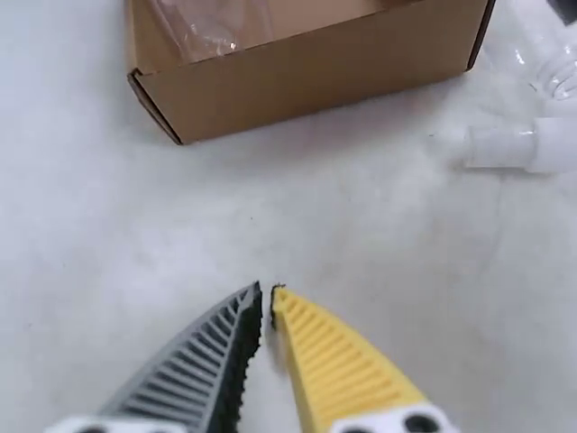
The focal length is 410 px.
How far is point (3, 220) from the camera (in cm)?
21.6
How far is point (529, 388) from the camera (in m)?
0.148
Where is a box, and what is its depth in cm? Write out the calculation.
Location: (307, 63)
Endpoints: (127, 72), (462, 72)
Size in pixels = 462 − 127 = 335 px
Actual size ≈ 15.7 cm
Distance from the camera = focal length × actual size ÷ size in pixels = 410 × 15.7 ÷ 335 = 19.2 cm
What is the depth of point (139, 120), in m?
0.231
